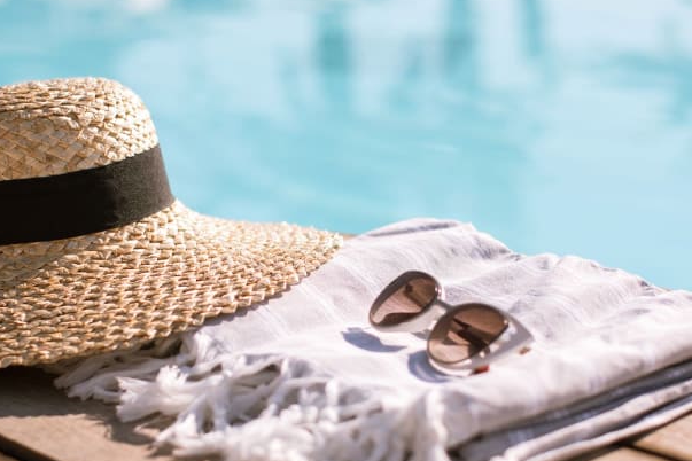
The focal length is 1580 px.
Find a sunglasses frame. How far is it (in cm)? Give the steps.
Location: (446, 309)
Endpoints: (375, 297), (525, 352)
Size in pixels = √((525 - 375)² + (352 - 297)²) = 160 px
Physical size ≈ 12.0 cm
Depth = focal length × physical size / size in pixels = 1580 × 12.0 / 160 = 118.5 cm
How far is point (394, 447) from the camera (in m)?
1.086
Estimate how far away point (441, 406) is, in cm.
108.9
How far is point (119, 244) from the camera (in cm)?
134.3
